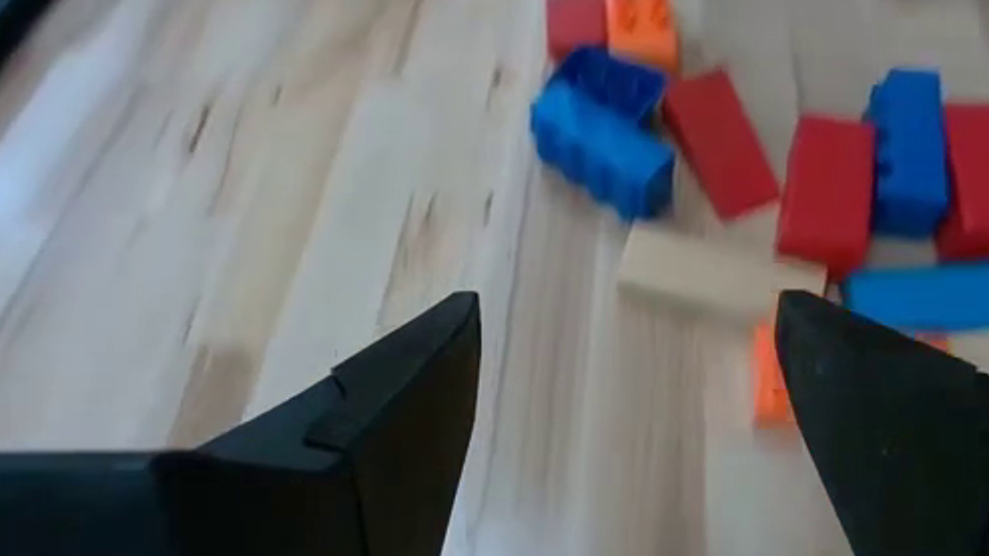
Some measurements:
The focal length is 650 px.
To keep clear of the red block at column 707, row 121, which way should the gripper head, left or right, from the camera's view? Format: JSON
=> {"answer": "left"}
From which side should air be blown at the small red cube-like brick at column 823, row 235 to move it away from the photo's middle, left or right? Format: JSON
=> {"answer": "left"}
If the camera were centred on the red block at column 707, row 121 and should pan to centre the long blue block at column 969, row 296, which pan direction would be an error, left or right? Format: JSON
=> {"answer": "left"}
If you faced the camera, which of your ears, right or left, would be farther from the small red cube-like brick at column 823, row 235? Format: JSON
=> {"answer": "right"}
